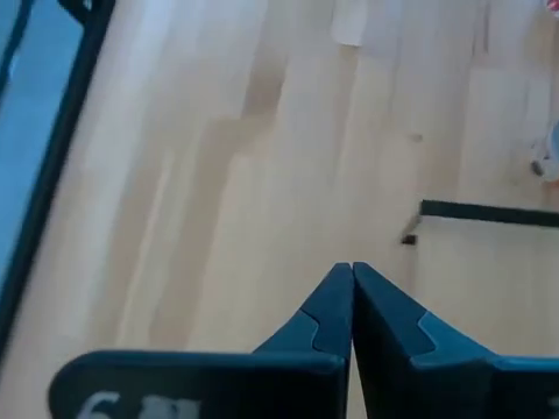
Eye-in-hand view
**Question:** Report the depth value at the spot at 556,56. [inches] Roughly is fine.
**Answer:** Roughly 17 inches.

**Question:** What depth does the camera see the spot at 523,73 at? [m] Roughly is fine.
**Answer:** Roughly 0.44 metres from the viewpoint.

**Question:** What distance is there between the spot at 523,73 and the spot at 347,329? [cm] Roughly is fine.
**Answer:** Roughly 50 centimetres.

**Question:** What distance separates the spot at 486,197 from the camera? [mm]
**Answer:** That's 416 millimetres.

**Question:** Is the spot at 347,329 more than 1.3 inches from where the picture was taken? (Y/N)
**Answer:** Y.

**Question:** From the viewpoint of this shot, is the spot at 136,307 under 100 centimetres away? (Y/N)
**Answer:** Y.

